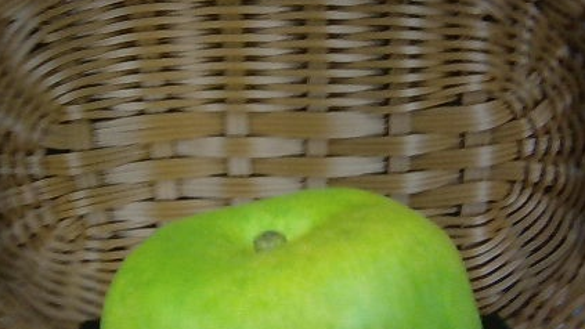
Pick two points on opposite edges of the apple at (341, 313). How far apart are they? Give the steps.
True size ≈ 8.1 cm
Endpoints: (103, 313), (477, 313)
Size in pixels = 477 − 103 = 374 px
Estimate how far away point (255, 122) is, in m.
0.262
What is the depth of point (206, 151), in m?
0.262
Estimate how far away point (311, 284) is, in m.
0.125
